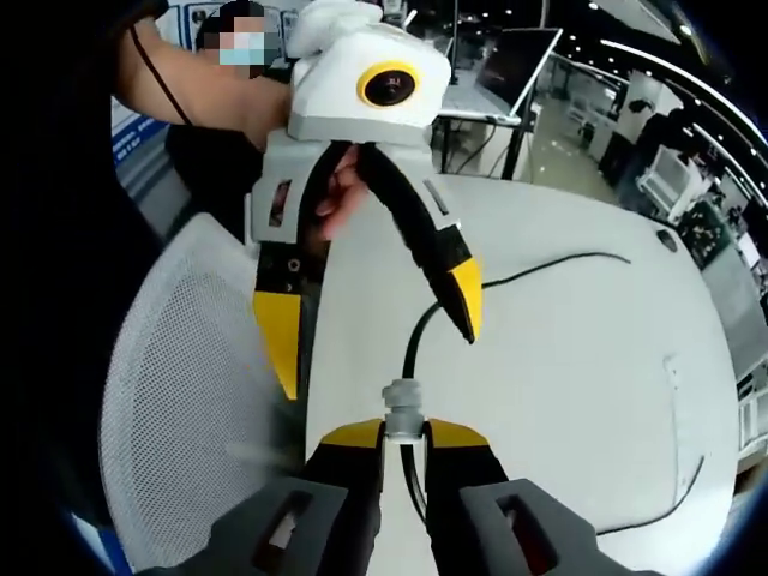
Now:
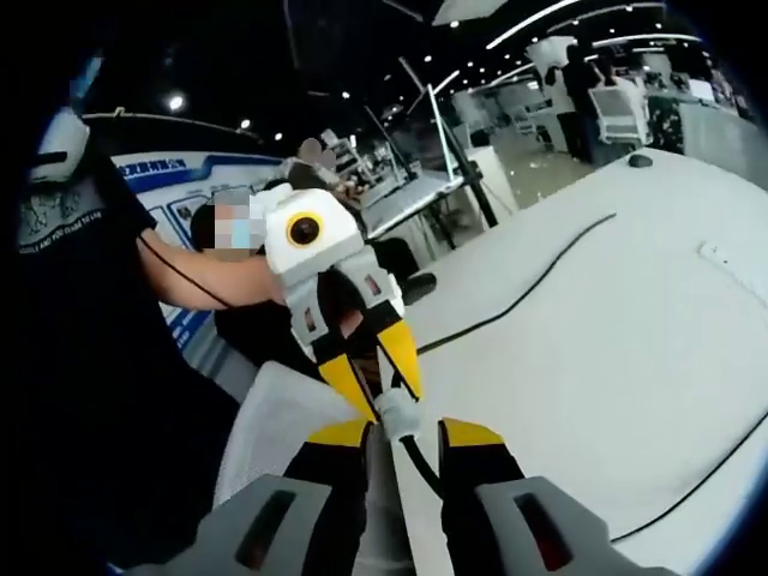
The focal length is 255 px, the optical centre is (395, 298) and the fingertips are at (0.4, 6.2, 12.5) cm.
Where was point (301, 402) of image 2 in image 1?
[221, 276]
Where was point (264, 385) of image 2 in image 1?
[190, 239]
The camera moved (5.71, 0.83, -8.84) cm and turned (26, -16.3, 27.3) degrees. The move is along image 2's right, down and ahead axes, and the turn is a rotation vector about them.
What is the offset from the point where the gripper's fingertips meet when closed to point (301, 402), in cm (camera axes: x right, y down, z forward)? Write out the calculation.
In image 1: (221, 276)
Lens distortion: too large to triangulate
Depth by eye ~ 33.1 cm
Right of the camera ~ -13.7 cm
Down from the camera ~ 15.1 cm
Offset = (right, down, depth) - fingertips = (-13.7, 15.1, 33.1) - (0.4, 6.2, 12.5) = (-14.1, 8.9, 20.6) cm
Between the fingers? no
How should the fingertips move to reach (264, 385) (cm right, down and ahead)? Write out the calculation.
In image 1: (190, 239)
Lens distortion: too large to triangulate
Depth by eye ~ 30.6 cm
Right of the camera ~ -18.3 cm
Down from the camera ~ 12.1 cm
Offset = (right, down, depth) - fingertips = (-18.3, 12.1, 30.6) - (0.4, 6.2, 12.5) = (-18.7, 5.9, 18.1) cm
Between the fingers? no
